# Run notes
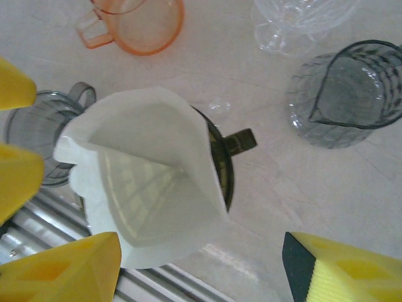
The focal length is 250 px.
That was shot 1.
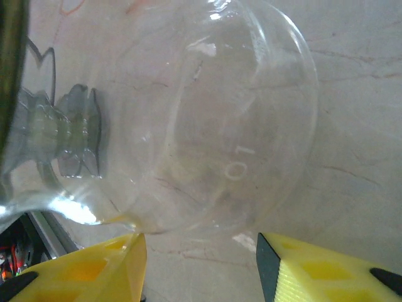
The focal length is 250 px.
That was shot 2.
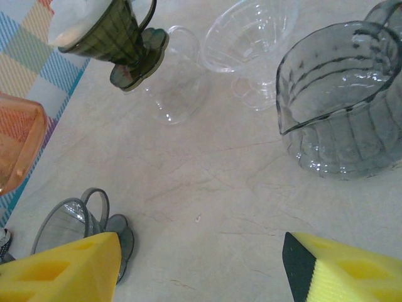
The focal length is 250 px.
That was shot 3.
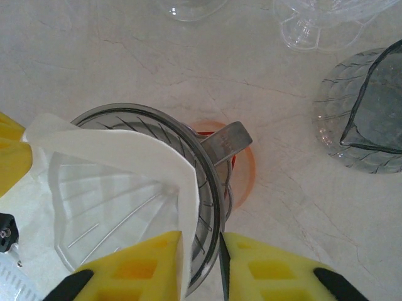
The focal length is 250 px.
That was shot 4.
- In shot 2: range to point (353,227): 8.4 cm
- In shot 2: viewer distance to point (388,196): 7.8 cm
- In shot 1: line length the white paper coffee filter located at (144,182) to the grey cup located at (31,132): 19.1 cm
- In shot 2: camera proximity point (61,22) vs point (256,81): point (256,81)
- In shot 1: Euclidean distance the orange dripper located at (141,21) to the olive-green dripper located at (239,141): 26.4 cm
